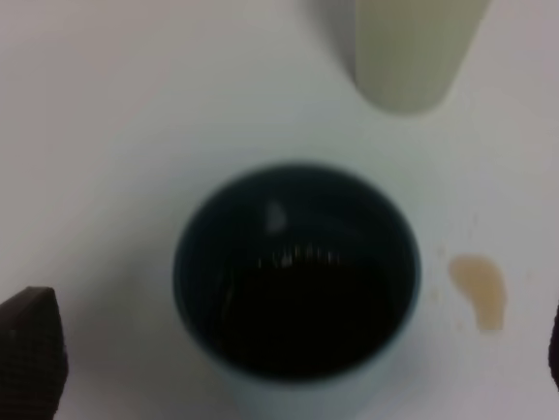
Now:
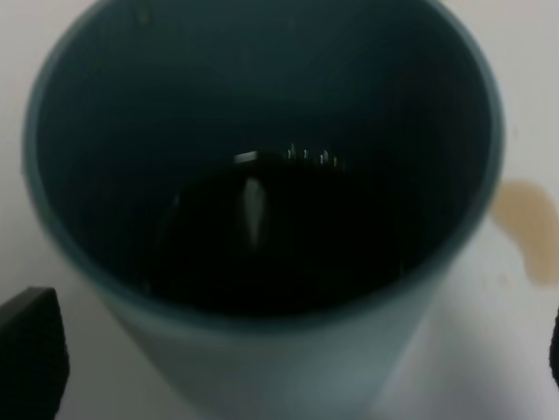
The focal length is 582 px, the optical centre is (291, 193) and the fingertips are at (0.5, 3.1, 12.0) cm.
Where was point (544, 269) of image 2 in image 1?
[491, 321]
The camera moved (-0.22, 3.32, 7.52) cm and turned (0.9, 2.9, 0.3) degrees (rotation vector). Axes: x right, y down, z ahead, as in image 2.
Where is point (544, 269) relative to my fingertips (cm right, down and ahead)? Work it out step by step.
Same point in image 1: (491, 321)
Lens distortion: small
Corrected for the turn = (491, 321) rotated by (-0.9, -2.9, -0.3) degrees = (460, 328)
Disparity in x = 460 - 544 = -84 px
Pixels from centre = 460 - 291 = 169 px
Depth = (focal length * move right - pixels from centre * move ahead) / disparity = (582 * (-0.22) - 169 * 7.52) / (-84) = (-128.04 - 1270.88) / (-84) = -1398.92 / (-84) = 16.7 cm
Right of the camera = (x - centre x) * depth / focal length = (544 - 291) * 16.7 / 582 = 7.3 cm
Down from the camera = (y - centre y) * depth / focal length = (269 - 193) * 16.7 / 582 = 2.2 cm
Offset = (right, down, depth) - fingertips = (7.3, 2.2, 16.7) - (0.5, 3.1, 12.0) = (6.8, -0.9, 4.7) cm
Between the fingers? no
